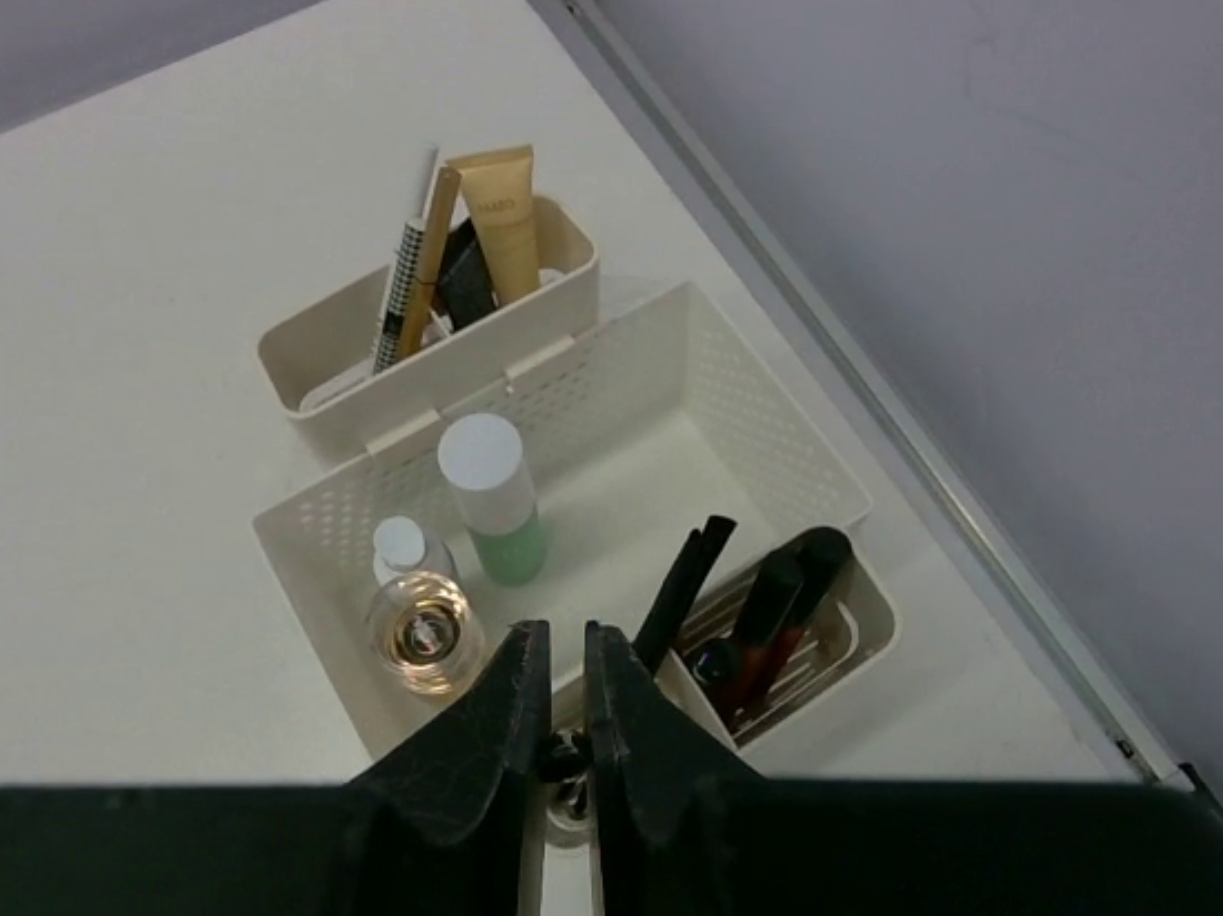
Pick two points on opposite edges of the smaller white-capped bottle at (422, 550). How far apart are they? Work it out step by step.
Physical span ≈ 2.7 cm
Endpoints: (374, 550), (448, 550)
Span in the image = 448 - 374 = 74 px
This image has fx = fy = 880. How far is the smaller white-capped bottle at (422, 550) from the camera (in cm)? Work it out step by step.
Distance from the camera = focal length × physical span / span in the image = 880 × 2.7 / 74 = 32.1 cm
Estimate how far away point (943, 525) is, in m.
0.43
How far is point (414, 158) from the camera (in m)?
0.50
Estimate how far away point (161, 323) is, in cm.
46.7
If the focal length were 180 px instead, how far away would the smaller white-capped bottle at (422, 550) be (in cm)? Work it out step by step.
Distance from the camera = focal length × physical span / span in the image = 180 × 2.7 / 74 = 6.6 cm
